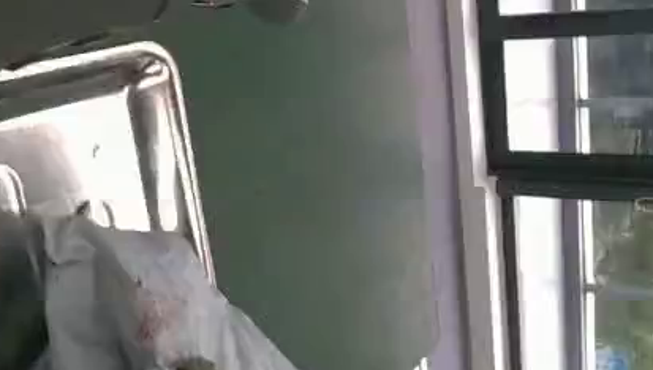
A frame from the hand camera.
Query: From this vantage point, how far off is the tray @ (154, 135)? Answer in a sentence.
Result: The z-distance from the camera to the tray @ (154, 135) is 34.9 cm.
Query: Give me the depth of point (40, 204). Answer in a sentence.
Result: Relative to the camera, point (40, 204) sits at a depth of 30.3 cm.
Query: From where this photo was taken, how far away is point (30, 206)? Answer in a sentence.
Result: From where the picture was taken, point (30, 206) is about 29.9 cm away.
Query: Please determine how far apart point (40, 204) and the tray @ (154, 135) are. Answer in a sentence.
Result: The actual distance between point (40, 204) and the tray @ (154, 135) is close to 6.8 cm.
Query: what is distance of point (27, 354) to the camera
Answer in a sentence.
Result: The camera is separated from point (27, 354) by 30.2 cm.
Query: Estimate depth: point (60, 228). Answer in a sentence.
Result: As far as I can tell, point (60, 228) is 30.3 cm from the camera.
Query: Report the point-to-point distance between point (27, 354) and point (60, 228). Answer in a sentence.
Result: The vector from point (27, 354) to point (60, 228) has a length of 5.5 cm.
